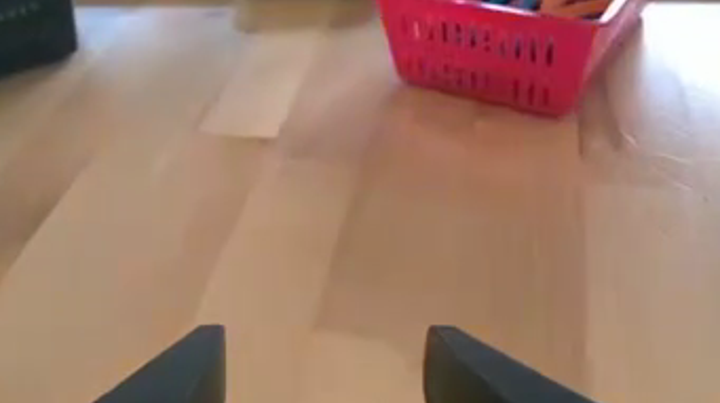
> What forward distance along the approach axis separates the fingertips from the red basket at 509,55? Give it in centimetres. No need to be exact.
22 centimetres
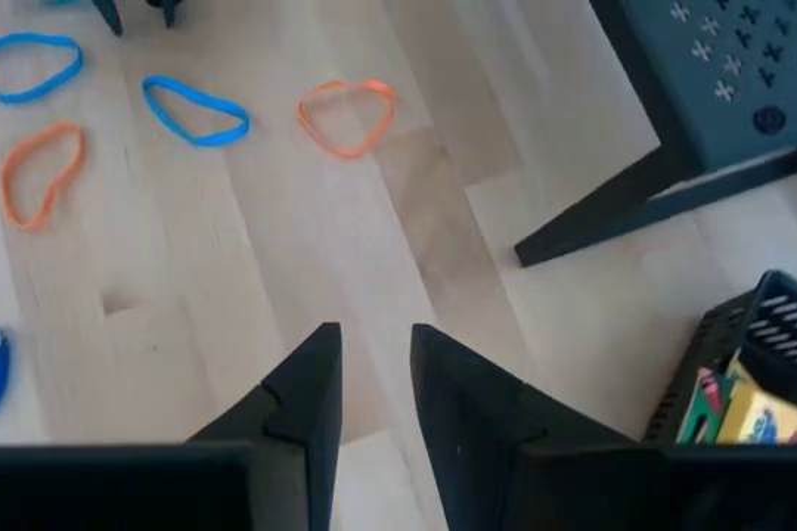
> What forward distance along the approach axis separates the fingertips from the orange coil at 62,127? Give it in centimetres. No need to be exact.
22 centimetres
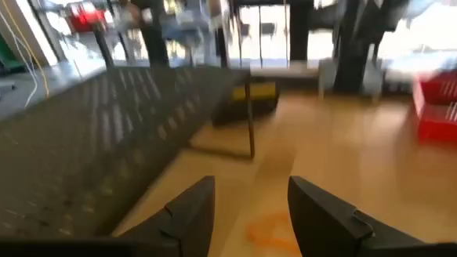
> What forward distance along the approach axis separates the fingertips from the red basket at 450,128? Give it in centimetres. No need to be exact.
25 centimetres
